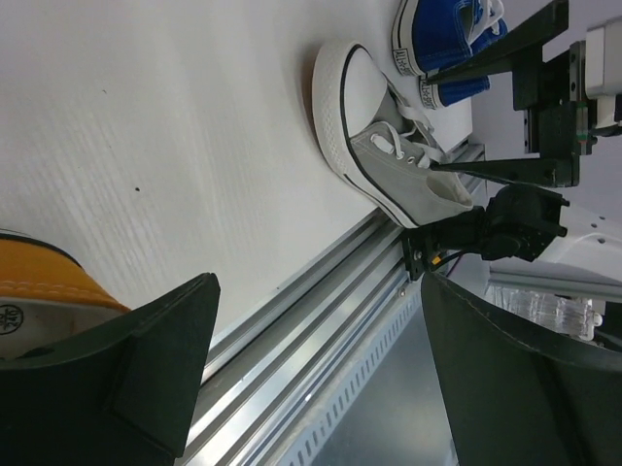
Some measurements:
Find the left/right offset of the grey shoe relative to the tips of the gripper. Report lengths in metres. Roughly is fine. right: 0.05
Distance the end effector must still advance to draw level with the grey shoe? Report lengths in metres. Roughly is fine. Just the number. 0.18
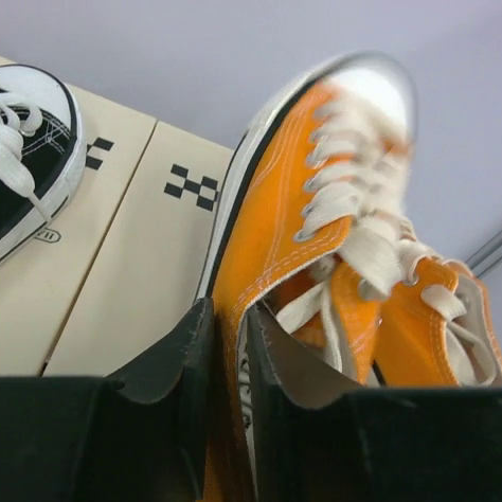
Find the left/right offset of the orange shoe @ x=436, y=339 relative to the tips of the gripper. Report lengths in metres. Roughly is fine. right: 0.10
